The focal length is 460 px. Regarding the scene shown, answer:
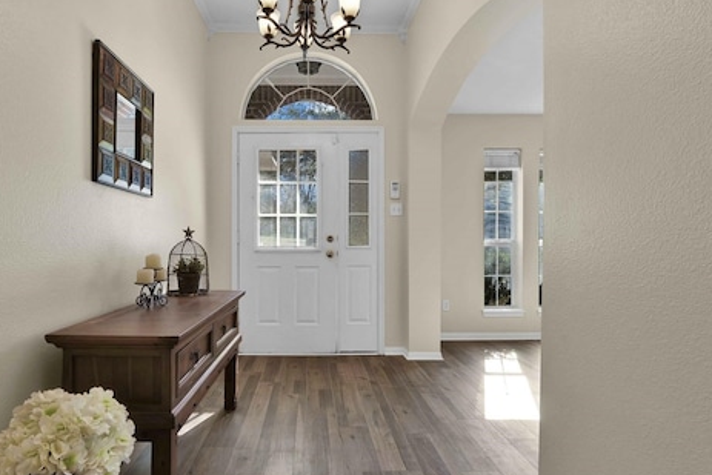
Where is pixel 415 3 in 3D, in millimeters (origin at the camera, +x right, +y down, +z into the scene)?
(484, -1978, 4087)

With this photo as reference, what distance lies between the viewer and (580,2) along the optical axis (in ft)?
5.52

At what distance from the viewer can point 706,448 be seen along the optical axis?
1.10 meters

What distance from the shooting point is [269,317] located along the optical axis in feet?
14.4

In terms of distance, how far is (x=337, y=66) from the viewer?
14.9ft

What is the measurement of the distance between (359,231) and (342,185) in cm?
48

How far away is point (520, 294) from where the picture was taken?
592 centimetres

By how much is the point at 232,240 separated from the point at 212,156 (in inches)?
32.7

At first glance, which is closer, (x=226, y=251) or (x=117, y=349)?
(x=117, y=349)

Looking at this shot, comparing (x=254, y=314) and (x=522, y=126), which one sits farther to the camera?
(x=522, y=126)

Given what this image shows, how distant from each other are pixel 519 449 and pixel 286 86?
3622 millimetres

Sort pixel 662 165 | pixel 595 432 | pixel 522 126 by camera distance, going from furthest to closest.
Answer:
pixel 522 126 > pixel 595 432 > pixel 662 165

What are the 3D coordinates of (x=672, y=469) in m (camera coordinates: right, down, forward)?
(0.77, 0.58, 1.20)

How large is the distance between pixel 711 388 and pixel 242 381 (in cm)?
307

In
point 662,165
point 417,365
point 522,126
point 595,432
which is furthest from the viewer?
point 522,126

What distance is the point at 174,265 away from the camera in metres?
2.95

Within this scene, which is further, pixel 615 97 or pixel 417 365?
pixel 417 365

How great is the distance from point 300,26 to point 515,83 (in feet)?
9.67

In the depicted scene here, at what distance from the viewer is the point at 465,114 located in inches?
232

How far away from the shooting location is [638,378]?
1331mm

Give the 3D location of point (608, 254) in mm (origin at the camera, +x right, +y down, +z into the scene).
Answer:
(756, 55, 1488)

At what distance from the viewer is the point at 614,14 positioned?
4.91 feet

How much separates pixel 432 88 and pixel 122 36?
7.77 ft
